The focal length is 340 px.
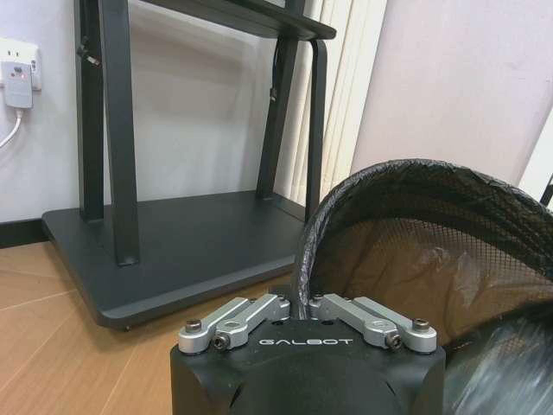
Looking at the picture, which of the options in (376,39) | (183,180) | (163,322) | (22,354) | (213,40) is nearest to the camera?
(22,354)

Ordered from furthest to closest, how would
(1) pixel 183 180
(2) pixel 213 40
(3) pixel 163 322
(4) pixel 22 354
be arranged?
(1) pixel 183 180 → (2) pixel 213 40 → (3) pixel 163 322 → (4) pixel 22 354

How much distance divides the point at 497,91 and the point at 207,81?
2.876 ft

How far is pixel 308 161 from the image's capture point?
942 millimetres

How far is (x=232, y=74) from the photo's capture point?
102.3 cm

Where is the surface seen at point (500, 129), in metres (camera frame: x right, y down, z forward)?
(0.687, -0.257, 1.042)

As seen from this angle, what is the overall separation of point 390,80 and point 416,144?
0.258 metres

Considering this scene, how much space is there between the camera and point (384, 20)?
1231mm

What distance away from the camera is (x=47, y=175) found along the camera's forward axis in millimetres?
770

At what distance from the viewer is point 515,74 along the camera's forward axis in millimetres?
998

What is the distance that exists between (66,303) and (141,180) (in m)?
0.400

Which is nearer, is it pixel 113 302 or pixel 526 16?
pixel 113 302

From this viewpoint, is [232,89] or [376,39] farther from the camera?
[376,39]

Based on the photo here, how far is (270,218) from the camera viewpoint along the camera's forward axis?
98.0 cm

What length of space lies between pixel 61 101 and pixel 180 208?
1.190 ft

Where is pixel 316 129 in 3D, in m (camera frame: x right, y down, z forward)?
(0.103, -0.224, 0.916)

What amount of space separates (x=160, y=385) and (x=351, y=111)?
3.550 feet

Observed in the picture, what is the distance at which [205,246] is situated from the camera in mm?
750

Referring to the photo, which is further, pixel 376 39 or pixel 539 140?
pixel 376 39

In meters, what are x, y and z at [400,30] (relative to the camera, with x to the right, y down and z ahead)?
(0.433, -0.645, 1.197)

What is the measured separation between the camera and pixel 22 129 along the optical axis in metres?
0.708

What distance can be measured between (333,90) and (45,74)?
0.822 metres

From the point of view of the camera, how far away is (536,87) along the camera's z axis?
0.970 meters
